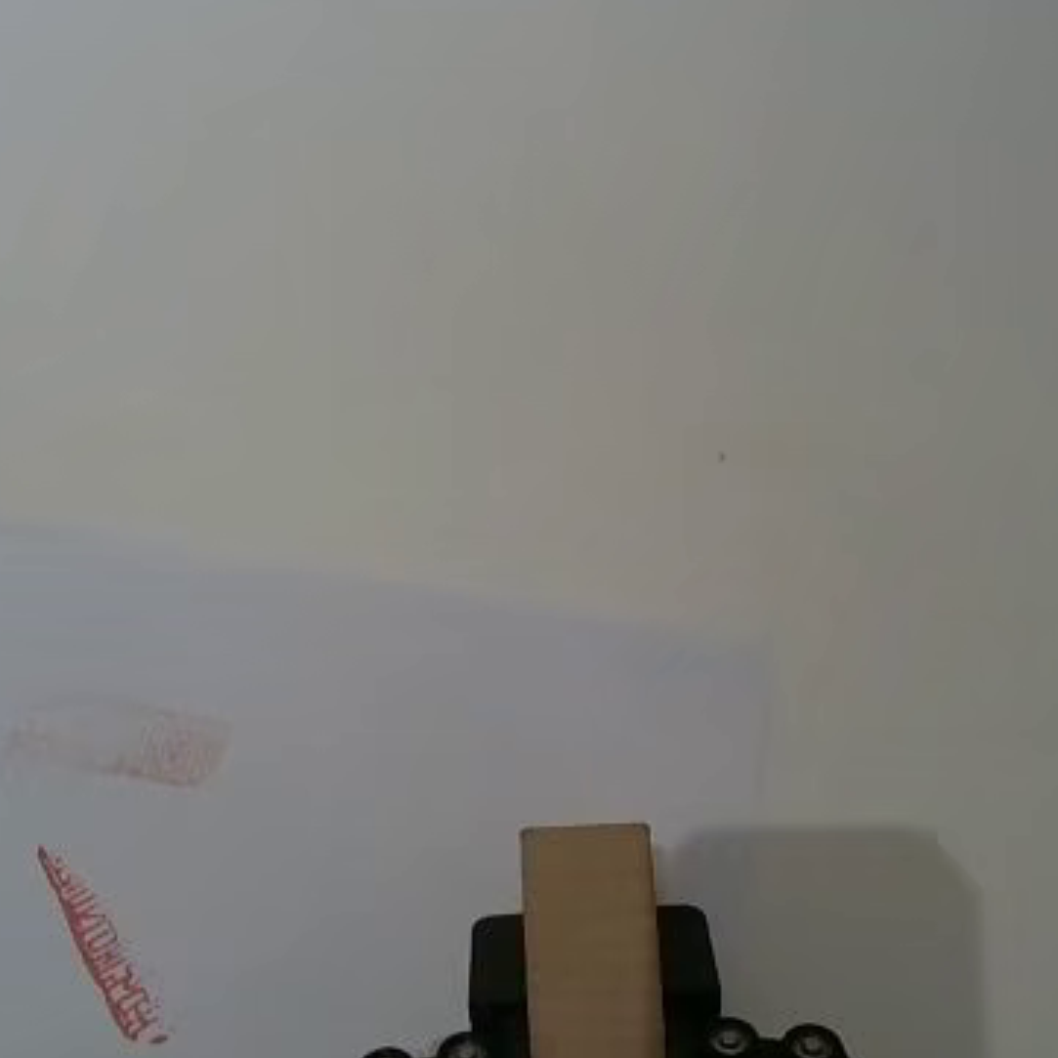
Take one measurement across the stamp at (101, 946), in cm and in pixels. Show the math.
Real size ≈ 3.4 cm
Edges: (55, 853), (150, 1042)
Apparent size = √((150 − 55)² + (1042 − 853)²) = 212 px
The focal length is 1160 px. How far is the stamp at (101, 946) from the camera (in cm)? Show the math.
Distance = focal length × real size / apparent size = 1160 × 3.4 / 212 = 18.6 cm
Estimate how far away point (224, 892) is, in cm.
18.3
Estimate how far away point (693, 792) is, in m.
0.186
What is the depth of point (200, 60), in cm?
23.0
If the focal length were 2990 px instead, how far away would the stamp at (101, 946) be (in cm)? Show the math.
Distance = focal length × real size / apparent size = 2990 × 3.4 / 212 = 48.0 cm
